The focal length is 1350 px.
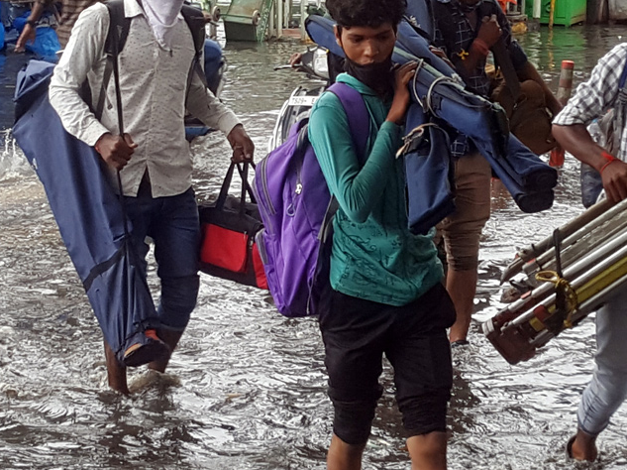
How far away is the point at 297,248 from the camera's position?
3.96 m

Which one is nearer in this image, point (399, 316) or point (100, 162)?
point (399, 316)

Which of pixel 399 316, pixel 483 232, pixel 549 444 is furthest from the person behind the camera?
pixel 483 232

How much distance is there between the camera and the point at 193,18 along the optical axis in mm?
5406

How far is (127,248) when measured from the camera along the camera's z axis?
525cm

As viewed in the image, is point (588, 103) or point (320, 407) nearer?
point (588, 103)

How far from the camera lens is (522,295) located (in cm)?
441

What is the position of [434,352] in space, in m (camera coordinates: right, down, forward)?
(0.35, 0.34, 3.87)

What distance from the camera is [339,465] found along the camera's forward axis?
13.5 feet

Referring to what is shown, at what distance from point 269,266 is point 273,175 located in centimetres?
33

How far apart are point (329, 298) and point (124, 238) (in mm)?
1509

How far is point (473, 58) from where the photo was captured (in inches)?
222

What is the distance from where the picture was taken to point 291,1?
1845 centimetres

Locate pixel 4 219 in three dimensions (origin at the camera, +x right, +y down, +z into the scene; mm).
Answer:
(-1964, -101, 8757)

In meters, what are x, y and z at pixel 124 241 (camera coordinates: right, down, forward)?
(-0.72, 0.02, 5.23)

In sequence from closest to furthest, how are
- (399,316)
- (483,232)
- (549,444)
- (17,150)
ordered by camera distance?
(399,316)
(549,444)
(483,232)
(17,150)

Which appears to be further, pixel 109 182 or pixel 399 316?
pixel 109 182

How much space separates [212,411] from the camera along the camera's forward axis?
552 centimetres

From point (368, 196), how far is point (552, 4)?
17798 millimetres

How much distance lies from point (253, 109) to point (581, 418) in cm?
843

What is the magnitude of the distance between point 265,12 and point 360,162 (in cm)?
1451

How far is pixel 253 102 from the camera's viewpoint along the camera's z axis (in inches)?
522

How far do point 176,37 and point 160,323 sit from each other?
45.4 inches
